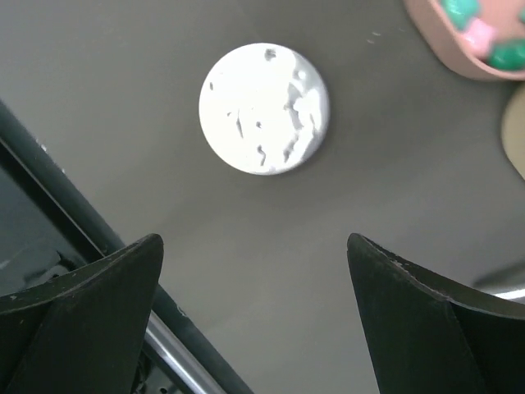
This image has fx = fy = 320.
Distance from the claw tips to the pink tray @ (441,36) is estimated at 15.0 cm.
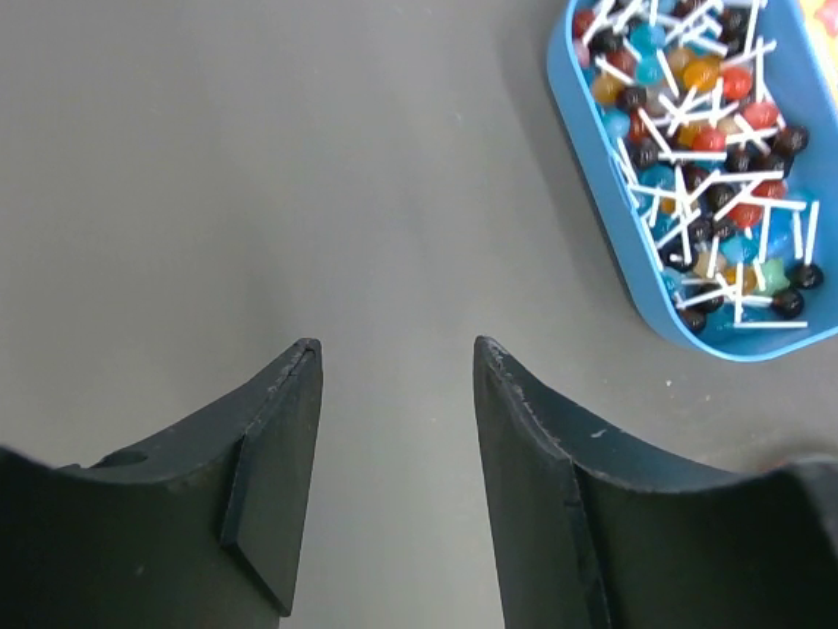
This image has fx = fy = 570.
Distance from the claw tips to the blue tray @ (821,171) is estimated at 23.7 cm.
